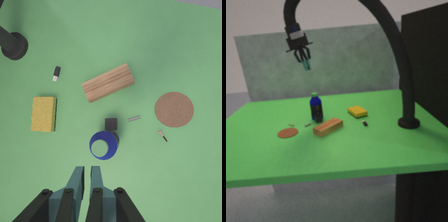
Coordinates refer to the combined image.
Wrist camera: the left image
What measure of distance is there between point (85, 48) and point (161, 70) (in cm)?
22.8

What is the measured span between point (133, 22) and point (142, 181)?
17.17 inches

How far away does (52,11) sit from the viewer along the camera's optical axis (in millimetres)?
445

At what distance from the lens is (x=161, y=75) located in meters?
0.39

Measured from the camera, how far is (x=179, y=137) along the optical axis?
36.4 cm

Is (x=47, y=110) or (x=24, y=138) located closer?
(x=47, y=110)

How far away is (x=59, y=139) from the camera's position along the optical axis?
39.8 cm

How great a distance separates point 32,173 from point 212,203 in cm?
47.3

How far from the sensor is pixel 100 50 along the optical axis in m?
0.41

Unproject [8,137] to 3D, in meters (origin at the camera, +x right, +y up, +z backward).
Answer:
(-0.328, -0.084, -0.418)

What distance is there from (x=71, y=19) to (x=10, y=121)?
380mm

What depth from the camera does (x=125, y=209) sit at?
0.07 metres

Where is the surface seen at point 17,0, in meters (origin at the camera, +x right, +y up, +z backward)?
(-0.334, 0.394, -0.467)

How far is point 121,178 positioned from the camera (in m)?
0.37

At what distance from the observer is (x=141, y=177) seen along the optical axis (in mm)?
364
